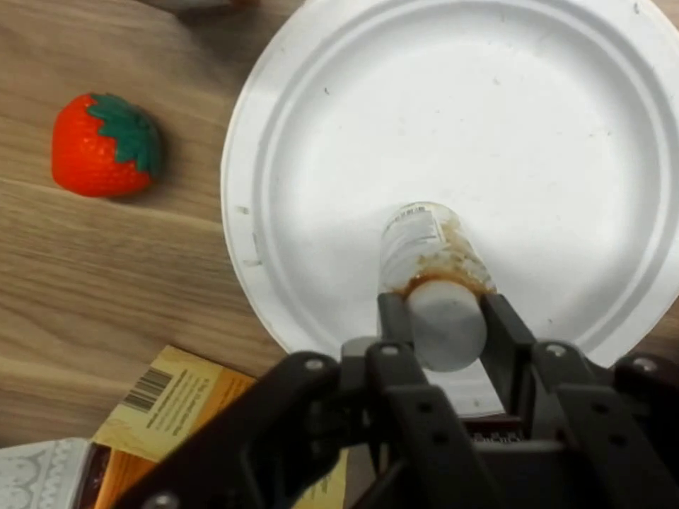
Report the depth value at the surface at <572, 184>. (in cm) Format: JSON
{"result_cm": 24}
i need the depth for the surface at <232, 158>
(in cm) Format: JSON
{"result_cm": 23}
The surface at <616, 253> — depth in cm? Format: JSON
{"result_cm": 25}
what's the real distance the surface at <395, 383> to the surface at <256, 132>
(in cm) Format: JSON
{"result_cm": 15}
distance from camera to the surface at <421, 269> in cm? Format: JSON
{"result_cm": 17}
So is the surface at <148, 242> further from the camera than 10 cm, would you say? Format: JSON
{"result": true}
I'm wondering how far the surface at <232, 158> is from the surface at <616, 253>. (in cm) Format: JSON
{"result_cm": 19}
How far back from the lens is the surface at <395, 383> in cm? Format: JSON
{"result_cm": 11}
